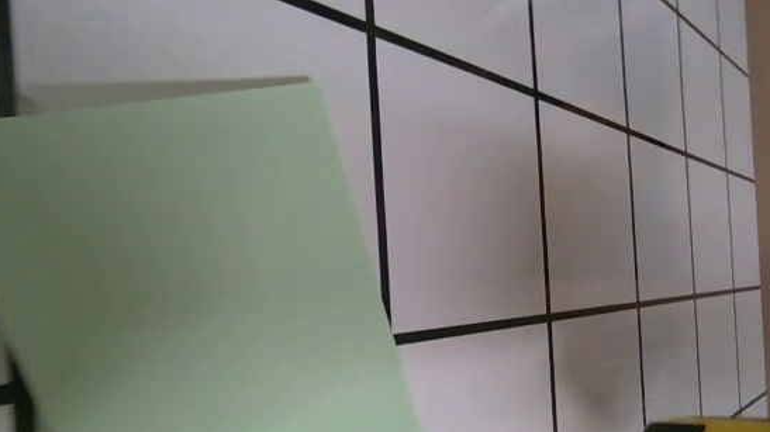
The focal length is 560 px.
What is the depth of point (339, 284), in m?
0.165
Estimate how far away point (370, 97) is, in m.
0.177
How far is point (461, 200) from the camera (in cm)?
20.7
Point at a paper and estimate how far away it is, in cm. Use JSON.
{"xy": [168, 248], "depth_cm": 13.0}
